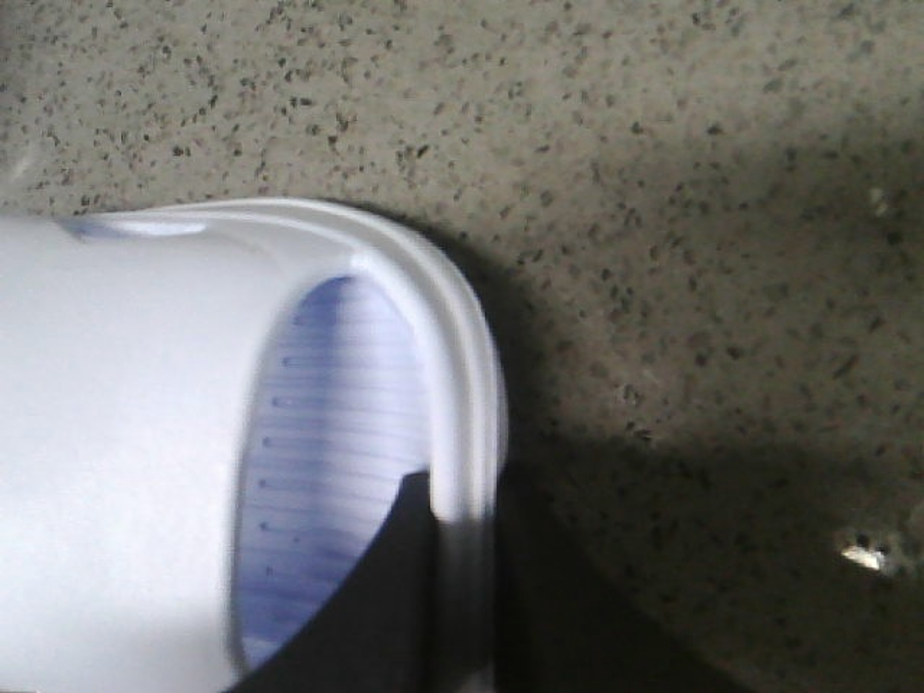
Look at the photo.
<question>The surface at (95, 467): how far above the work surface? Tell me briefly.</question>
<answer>Its height is 3.0 cm.</answer>
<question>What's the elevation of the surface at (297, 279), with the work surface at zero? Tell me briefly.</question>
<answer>It's 2.0 cm up.</answer>
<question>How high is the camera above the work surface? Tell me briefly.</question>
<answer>The camera is at 13.2 cm.</answer>
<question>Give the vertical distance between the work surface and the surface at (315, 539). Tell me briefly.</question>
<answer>Its height is 1.5 cm.</answer>
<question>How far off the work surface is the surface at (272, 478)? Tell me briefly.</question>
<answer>It's 1.8 cm up.</answer>
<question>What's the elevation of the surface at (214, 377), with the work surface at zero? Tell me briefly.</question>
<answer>Its height is 2.6 cm.</answer>
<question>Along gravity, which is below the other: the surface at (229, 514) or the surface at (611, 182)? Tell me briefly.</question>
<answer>The surface at (611, 182) is lower.</answer>
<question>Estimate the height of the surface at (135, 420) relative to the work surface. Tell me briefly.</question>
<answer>It's 2.9 cm up.</answer>
